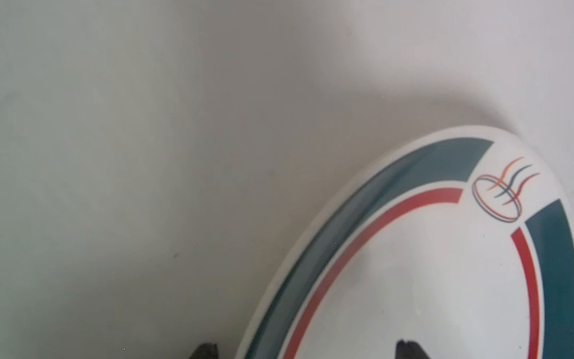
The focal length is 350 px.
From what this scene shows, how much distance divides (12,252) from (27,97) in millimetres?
29

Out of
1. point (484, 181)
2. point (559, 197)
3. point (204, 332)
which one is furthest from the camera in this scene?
point (559, 197)

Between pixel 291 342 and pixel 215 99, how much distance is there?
0.214ft

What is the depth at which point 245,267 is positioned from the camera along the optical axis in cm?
9.9

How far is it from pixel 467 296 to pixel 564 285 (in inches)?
2.69

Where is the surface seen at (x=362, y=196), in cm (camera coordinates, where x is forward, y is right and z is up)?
(10.9, 2.4, -0.5)

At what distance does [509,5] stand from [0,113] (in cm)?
17.6

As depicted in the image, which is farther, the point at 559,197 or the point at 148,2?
the point at 559,197

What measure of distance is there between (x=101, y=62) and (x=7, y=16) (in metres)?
0.017

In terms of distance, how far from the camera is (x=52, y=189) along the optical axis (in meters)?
0.078

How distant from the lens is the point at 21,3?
7.3 centimetres

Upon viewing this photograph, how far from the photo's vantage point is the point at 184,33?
0.087m

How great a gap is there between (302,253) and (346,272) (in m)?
0.015

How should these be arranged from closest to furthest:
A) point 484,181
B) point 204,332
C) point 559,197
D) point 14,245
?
point 14,245 → point 204,332 → point 484,181 → point 559,197

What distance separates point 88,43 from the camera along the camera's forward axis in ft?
0.259

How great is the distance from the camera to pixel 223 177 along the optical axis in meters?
0.094

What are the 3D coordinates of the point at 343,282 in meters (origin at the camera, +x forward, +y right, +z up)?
(0.108, 0.017, -0.029)

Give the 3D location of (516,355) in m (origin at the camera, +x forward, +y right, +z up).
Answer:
(0.151, 0.100, -0.071)

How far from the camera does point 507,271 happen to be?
0.473 ft

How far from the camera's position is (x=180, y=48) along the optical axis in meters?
0.087

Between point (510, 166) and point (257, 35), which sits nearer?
point (257, 35)

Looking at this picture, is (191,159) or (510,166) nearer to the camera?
(191,159)

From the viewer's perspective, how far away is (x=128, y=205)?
0.278ft
